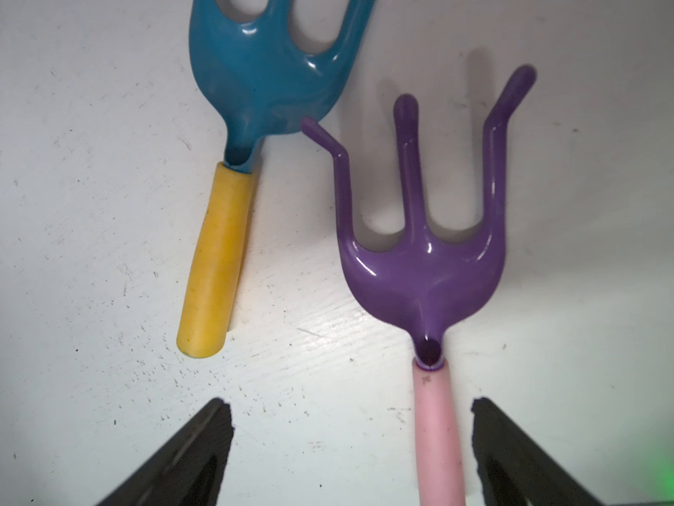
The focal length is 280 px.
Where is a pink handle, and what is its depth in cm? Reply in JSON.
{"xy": [439, 469], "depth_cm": 14.4}
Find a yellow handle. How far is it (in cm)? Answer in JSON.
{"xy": [220, 243], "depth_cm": 13.5}
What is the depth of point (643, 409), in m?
0.127
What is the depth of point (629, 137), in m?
0.101
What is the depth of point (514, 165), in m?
0.112
